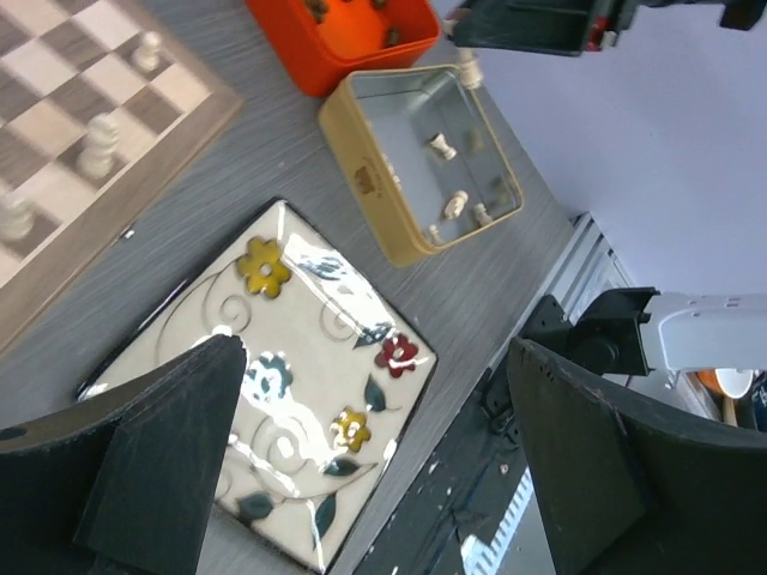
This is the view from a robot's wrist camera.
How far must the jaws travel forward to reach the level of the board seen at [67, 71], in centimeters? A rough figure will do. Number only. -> 23
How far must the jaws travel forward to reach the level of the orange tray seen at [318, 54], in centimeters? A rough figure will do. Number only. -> 35
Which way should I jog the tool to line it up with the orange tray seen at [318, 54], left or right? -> left
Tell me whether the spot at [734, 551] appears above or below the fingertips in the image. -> Below
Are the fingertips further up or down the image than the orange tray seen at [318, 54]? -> Down
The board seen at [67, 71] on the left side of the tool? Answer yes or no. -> Yes
